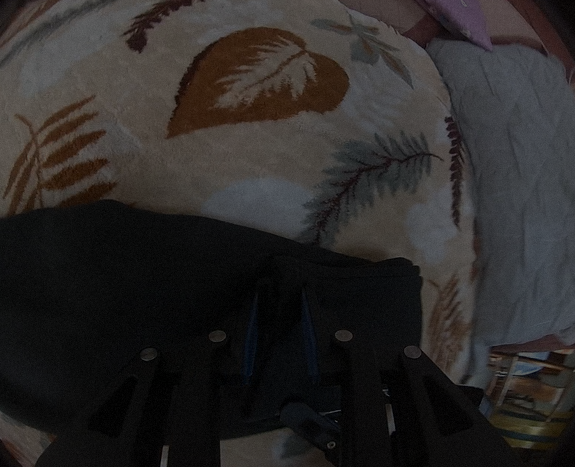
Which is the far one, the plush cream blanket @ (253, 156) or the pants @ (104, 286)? plush cream blanket
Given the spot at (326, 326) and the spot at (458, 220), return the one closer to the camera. spot at (326, 326)
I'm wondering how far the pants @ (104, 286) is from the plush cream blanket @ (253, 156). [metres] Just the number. 0.111
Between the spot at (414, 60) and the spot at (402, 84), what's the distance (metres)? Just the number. 0.129
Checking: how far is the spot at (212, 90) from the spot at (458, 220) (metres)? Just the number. 0.315
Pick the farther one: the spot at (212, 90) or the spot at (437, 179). spot at (437, 179)
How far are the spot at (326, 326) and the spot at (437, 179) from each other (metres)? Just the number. 0.239
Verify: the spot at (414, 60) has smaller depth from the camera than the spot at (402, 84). No.
